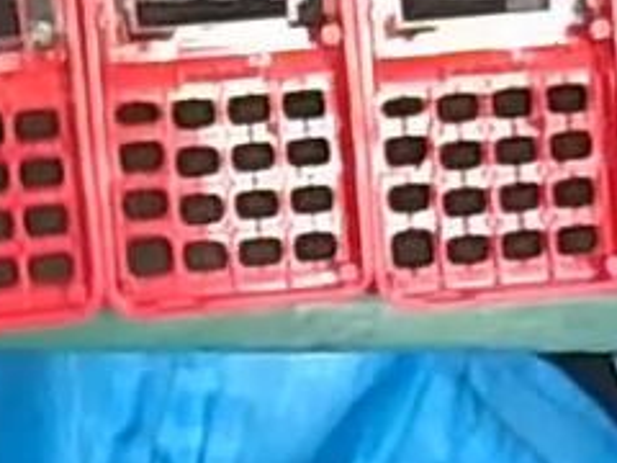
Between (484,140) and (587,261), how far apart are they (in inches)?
1.46

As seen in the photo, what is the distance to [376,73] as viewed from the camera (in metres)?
0.392

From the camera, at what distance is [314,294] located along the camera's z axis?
1.278ft

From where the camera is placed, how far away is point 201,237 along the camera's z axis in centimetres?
38.8

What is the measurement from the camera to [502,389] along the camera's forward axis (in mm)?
515

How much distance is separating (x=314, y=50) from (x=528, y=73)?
51mm

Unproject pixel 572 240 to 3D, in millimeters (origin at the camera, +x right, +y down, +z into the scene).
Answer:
(61, 2, 404)

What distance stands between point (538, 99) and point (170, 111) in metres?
0.086

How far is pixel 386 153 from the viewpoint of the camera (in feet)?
1.299

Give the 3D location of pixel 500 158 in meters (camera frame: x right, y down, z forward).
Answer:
(0.044, -0.017, 0.400)

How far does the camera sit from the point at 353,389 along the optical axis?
1.547 feet

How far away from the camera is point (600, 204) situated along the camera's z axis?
1.326 ft

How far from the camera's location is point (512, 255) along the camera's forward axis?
0.403 m

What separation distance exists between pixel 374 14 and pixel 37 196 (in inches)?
3.46

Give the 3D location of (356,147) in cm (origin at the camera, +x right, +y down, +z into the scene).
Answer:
(1.1, -1.9, 39.2)

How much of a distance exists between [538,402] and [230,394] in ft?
0.350

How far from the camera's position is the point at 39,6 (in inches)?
14.88

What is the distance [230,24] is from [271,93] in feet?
0.061
